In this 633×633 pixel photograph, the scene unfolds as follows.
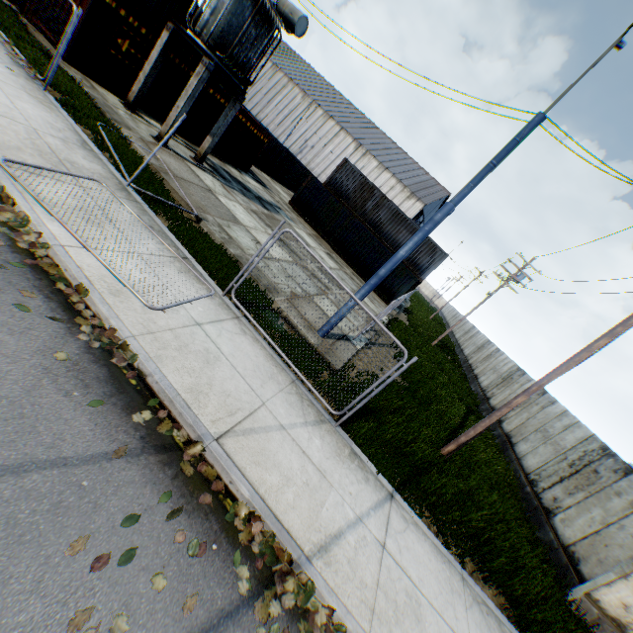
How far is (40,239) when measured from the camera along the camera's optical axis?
4750 millimetres

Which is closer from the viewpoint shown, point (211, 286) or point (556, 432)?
point (211, 286)

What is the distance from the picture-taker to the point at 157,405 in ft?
13.8

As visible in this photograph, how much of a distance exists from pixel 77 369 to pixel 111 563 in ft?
6.97

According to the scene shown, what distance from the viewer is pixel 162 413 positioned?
4145mm

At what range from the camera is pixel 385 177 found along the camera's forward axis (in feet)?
165

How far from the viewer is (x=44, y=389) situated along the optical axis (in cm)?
338

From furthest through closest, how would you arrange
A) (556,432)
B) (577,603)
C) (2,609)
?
(556,432) > (577,603) > (2,609)

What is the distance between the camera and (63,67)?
36.1 ft

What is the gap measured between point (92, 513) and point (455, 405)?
15164mm

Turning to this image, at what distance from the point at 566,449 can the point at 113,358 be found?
15339mm

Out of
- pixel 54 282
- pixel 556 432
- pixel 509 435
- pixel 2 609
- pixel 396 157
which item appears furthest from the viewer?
pixel 396 157

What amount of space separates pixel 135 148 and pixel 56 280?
7.95 metres

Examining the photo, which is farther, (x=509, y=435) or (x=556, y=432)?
(x=509, y=435)

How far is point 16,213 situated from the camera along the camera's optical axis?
4.81 meters

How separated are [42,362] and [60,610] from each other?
7.78ft

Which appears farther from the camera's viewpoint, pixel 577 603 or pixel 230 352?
pixel 577 603

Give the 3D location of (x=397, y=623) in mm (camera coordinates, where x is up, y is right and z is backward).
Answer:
(-4021, 1056, -4145)

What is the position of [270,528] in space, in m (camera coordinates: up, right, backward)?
(-2.61, -0.57, -3.90)

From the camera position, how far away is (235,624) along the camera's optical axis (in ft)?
10.1

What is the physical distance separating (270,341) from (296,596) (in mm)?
4249

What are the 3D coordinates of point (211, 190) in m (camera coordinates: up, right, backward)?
(5.13, -4.28, -12.87)

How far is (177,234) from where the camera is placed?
8039 millimetres
